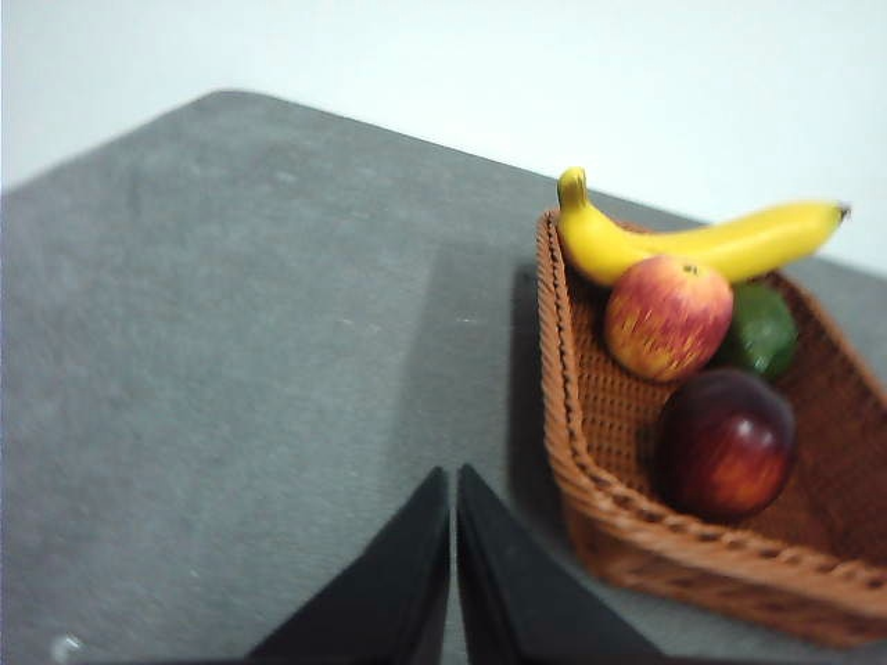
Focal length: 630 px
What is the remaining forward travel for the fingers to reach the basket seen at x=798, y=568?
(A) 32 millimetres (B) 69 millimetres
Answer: (B) 69 millimetres
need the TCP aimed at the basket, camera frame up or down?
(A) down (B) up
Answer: (A) down
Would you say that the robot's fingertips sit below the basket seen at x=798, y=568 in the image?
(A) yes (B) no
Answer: (B) no
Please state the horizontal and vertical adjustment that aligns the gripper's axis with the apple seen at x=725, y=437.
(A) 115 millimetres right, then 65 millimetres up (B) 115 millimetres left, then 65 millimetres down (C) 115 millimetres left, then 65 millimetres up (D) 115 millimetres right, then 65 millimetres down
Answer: (D) 115 millimetres right, then 65 millimetres down
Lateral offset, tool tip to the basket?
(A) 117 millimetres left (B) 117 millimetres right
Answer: (B) 117 millimetres right
